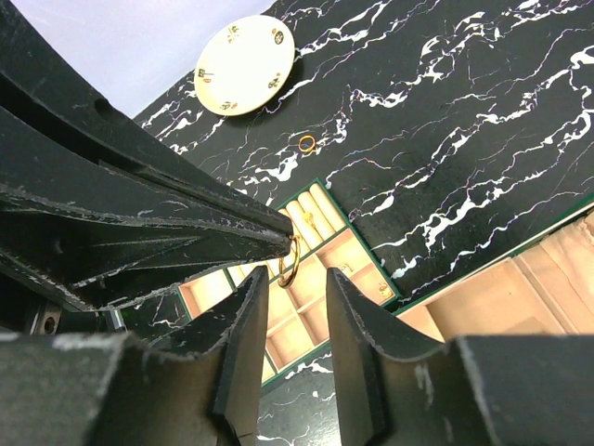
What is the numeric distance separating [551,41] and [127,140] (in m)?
0.438

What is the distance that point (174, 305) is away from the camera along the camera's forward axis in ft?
1.496

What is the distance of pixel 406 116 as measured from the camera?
0.406 m

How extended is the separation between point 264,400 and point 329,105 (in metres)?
0.347

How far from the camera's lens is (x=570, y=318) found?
10.34 inches

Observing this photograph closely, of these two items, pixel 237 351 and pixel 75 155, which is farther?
pixel 75 155

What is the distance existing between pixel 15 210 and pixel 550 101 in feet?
1.422

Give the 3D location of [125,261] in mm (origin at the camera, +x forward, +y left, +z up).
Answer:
(126, 61, -12)

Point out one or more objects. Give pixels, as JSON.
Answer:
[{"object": "loose gold ring", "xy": [306, 142]}]

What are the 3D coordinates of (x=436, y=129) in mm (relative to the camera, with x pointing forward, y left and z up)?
(391, -147, 105)

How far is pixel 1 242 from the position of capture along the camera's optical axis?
93 mm

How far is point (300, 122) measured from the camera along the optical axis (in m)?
0.454

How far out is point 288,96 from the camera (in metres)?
0.470

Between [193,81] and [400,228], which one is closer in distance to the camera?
[400,228]

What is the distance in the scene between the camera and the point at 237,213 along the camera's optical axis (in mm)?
131

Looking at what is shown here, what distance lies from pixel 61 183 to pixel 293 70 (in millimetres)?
437

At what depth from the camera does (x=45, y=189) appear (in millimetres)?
85

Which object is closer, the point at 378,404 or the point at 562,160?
the point at 378,404
